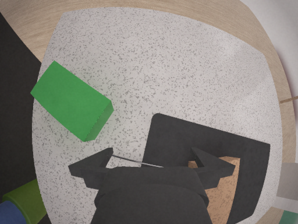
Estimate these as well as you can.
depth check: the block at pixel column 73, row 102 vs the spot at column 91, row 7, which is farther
the spot at column 91, row 7

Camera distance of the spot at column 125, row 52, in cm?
20.2 cm

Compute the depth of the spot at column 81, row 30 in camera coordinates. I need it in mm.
191 mm

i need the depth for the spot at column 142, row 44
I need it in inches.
8.4 in

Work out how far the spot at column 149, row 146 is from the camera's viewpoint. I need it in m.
0.181 m

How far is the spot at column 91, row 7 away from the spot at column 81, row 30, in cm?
134.3 cm

